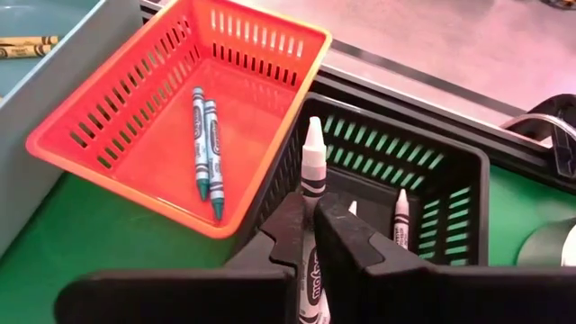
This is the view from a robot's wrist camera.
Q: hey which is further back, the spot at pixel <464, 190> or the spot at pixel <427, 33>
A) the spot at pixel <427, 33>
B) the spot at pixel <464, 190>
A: A)
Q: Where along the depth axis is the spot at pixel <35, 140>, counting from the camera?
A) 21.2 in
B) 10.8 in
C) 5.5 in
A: C)
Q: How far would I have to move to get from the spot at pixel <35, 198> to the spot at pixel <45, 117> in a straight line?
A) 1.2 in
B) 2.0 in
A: B)
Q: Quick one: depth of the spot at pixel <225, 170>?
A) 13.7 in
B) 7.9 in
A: B)
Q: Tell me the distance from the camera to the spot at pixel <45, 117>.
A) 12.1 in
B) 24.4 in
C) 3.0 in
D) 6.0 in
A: D)
